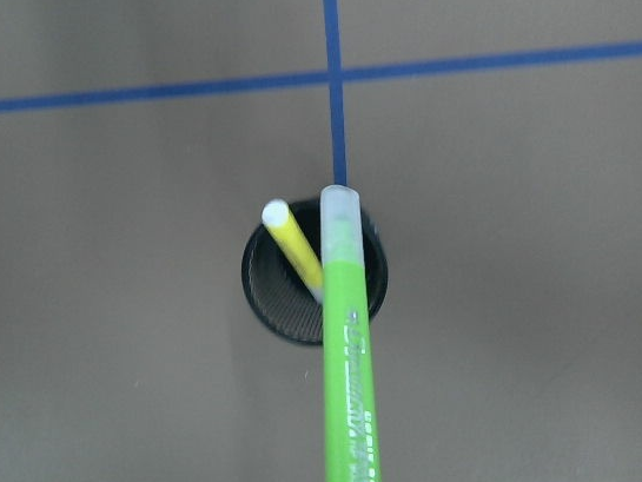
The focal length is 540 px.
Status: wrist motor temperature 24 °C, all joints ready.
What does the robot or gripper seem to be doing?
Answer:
Putting a marker into a cup
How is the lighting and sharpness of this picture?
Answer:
The lighting is dim and even, and the picture is a little soft.
What distance is the point at (480, 387) from the camera at in centimetres? Number only.
Answer:
43.1
depth from camera for the point at (471, 72)
(in centimetres) Number only.
Answer:
40.2
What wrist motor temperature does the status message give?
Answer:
24 °C
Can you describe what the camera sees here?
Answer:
The camera looks down on a plain grey-brown surface marked with crossing blue lines. A dark round cup stands near the middle with a yellow and white marker-like stick in it. A bright green marker with a pale end extends up from the bottom edge and overlaps the cup.
please estimate depth for the green pen near (352, 394)
(in centimetres) Number only.
Answer:
17.7
